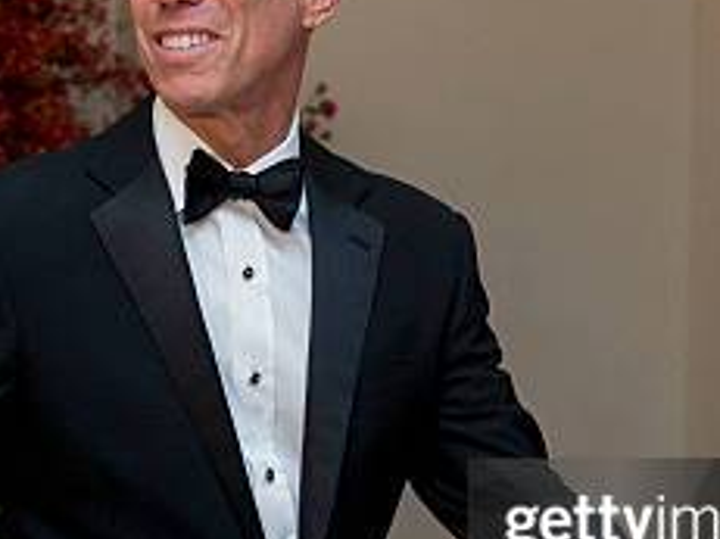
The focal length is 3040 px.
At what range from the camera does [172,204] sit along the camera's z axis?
111 inches

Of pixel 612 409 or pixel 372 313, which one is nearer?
pixel 372 313

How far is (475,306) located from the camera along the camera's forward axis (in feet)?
9.72

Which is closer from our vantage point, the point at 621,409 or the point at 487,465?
the point at 487,465

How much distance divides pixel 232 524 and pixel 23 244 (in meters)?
0.32

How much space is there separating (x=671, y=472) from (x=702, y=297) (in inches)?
74.0

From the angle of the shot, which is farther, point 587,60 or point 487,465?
point 587,60

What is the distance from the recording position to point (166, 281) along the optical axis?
277cm

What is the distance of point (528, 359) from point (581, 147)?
538mm

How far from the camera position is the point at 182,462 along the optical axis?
274 centimetres

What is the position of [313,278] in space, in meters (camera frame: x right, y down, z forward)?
(-0.04, 0.01, 2.84)

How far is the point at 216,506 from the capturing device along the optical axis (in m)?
2.74

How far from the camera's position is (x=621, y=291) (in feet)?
24.9

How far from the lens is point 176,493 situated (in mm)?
2737

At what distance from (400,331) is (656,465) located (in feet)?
13.5

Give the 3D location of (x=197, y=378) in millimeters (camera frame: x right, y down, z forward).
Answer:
(-147, 99, 2744)

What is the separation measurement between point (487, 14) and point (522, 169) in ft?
1.28

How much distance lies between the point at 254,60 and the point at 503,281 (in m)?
4.70

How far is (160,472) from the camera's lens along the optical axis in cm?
274

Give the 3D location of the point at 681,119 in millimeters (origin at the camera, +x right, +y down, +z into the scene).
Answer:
(799, -372, 7592)

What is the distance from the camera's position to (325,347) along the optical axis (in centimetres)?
280
